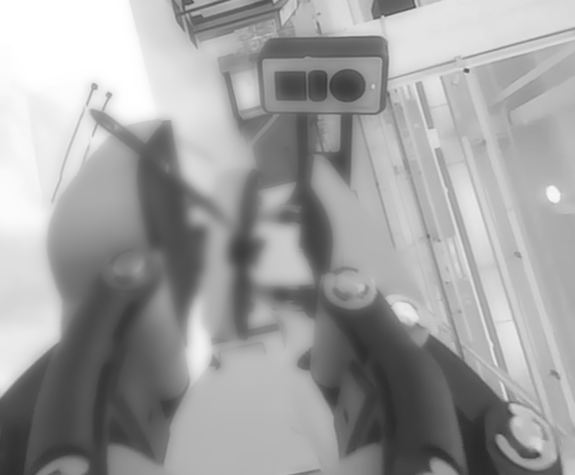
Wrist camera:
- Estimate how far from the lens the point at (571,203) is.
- About 4.56 meters
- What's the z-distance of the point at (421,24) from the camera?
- About 3.11 meters
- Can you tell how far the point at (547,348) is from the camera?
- About 5.37 meters
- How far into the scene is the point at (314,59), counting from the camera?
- About 0.24 meters
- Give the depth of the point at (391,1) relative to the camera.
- About 4.31 meters
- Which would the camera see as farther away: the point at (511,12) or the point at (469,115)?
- The point at (469,115)
